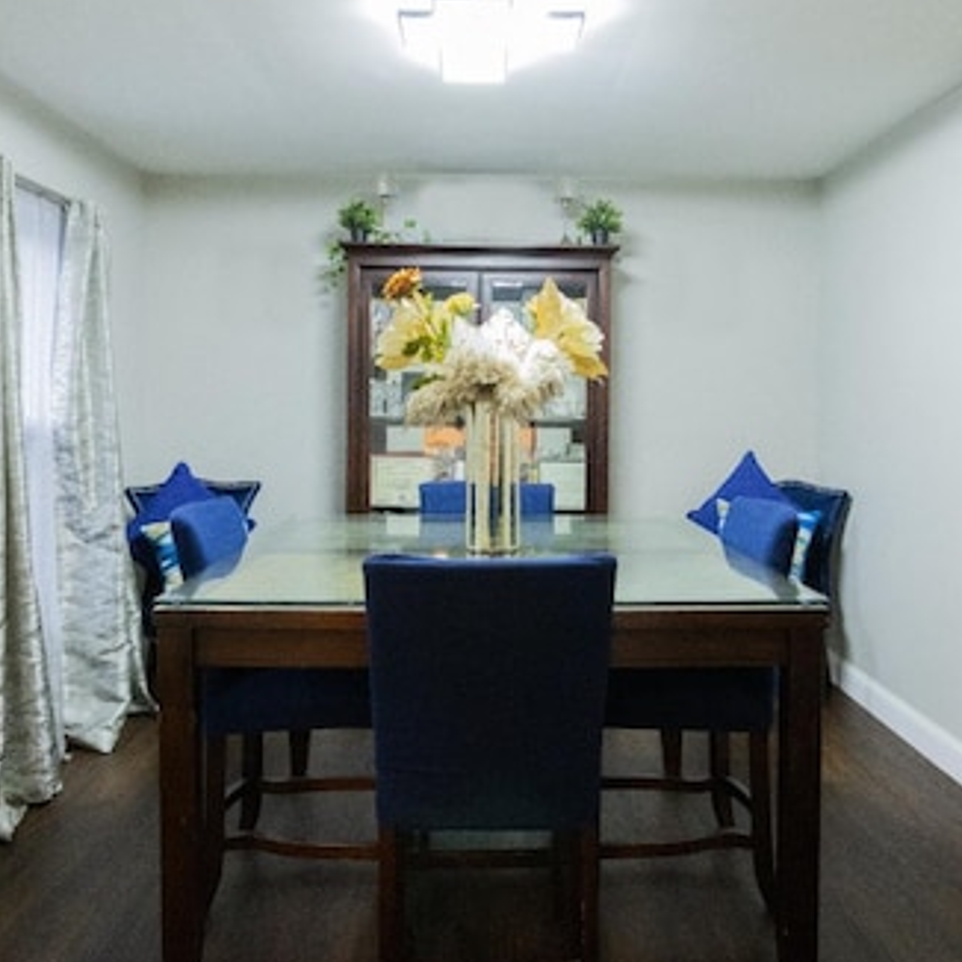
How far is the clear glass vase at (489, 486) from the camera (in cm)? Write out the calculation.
Endpoints: (493, 400), (493, 554)
Actual size ~ 39.0 cm
Size in the image = 554 - 400 = 154 px
Focal length ~ 860 px
Distance from the camera = focal length * actual size / size in the image = 860 * 39.0 / 154 = 217.8 cm
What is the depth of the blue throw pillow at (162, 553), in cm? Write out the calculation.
Endpoints: (154, 522), (179, 584)
Actual size ~ 24.2 cm
Size in the image = sqrt((179 - 154)**2 + (584 - 522)**2) = 67 px
Distance from the camera = focal length * actual size / size in the image = 860 * 24.2 / 67 = 310.6 cm
